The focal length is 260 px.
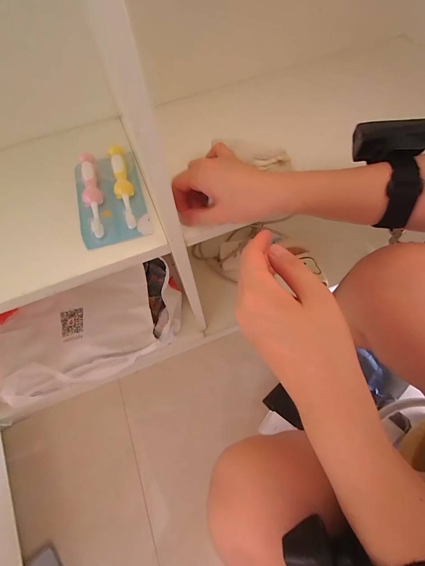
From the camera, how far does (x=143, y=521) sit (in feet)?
2.081

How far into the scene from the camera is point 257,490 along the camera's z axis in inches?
8.17

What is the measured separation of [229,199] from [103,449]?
77.4cm

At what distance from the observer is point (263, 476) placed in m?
0.213

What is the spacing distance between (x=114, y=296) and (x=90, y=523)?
0.524 metres

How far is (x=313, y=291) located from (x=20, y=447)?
80.0 centimetres

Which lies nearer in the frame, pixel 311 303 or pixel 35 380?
pixel 311 303

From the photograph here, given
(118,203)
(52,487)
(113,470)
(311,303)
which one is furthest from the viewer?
(113,470)

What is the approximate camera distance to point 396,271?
22.6cm

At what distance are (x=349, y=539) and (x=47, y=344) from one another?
0.612 meters

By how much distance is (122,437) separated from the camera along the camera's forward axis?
0.750 metres

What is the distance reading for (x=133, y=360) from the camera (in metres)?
0.580

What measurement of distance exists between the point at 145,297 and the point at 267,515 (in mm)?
482

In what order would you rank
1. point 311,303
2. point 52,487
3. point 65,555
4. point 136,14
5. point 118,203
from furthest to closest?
point 52,487
point 65,555
point 136,14
point 118,203
point 311,303

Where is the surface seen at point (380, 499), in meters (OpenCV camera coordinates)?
(0.100, 0.128, 0.155)

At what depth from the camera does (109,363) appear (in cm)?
56.8

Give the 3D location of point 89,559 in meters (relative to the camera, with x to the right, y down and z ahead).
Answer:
(-0.263, 0.591, 0.559)

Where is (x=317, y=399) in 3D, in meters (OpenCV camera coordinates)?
(0.066, 0.073, 0.163)

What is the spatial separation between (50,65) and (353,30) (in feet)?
1.675

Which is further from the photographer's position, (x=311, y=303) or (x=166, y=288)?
(x=166, y=288)

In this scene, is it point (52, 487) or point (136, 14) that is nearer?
point (136, 14)

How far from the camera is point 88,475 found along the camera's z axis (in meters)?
0.663

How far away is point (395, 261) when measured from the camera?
233mm
